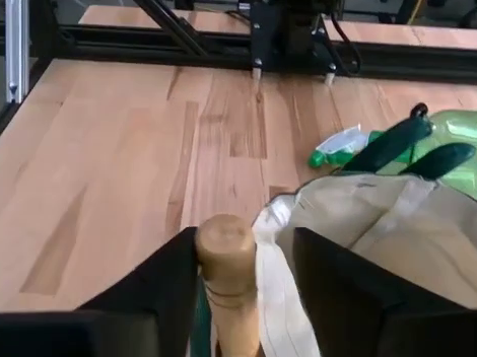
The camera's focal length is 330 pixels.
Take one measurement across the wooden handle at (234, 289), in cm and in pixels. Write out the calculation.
Real span ≈ 1.6 cm
Edges: (206, 291), (256, 288)
Span in pixels = √((256 − 206)² + (291 − 288)²) = 50 px
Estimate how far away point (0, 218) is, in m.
0.317
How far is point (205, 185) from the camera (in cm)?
35.5
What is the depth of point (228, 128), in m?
0.414
